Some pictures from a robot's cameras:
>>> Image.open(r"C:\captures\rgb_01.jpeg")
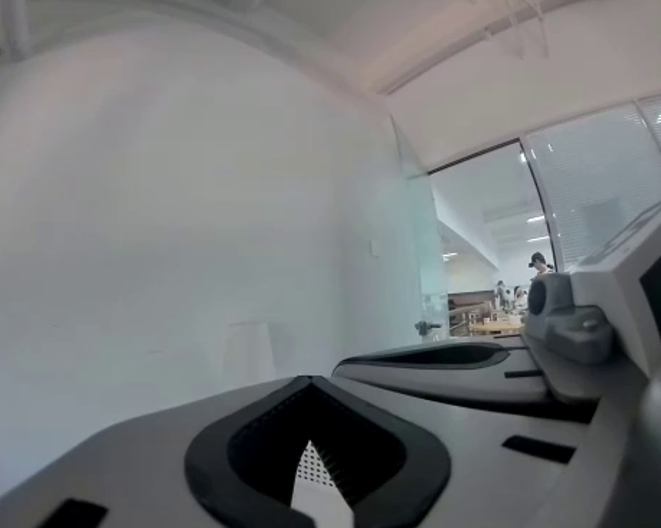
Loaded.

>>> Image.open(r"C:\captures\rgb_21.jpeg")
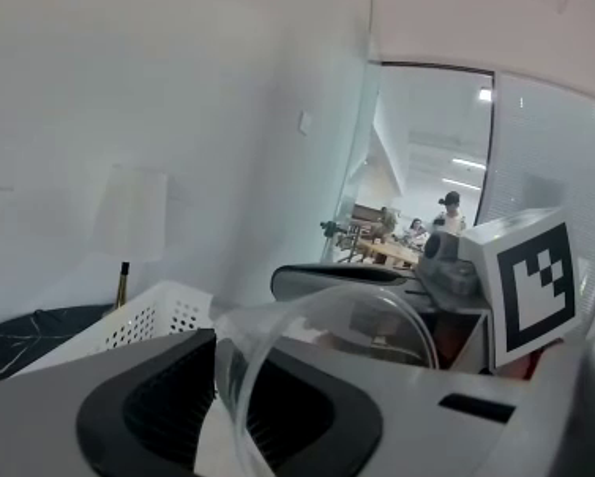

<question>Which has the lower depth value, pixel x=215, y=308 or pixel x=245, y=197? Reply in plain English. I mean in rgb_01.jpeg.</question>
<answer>Pretty sure it's pixel x=215, y=308.</answer>
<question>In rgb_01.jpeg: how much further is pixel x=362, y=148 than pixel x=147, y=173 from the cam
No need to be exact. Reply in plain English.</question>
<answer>by 85 cm</answer>
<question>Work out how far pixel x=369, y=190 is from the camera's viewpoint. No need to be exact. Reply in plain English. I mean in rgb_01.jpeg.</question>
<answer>The depth is 132 cm.</answer>
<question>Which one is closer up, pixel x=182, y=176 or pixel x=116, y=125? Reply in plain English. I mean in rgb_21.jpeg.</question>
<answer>Pixel x=116, y=125 is nearer.</answer>
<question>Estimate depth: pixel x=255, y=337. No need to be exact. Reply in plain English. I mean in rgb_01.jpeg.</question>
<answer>Estimated at 56 cm.</answer>
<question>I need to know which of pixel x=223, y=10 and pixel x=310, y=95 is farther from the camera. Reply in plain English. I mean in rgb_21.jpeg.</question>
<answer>Pixel x=310, y=95 is farther.</answer>
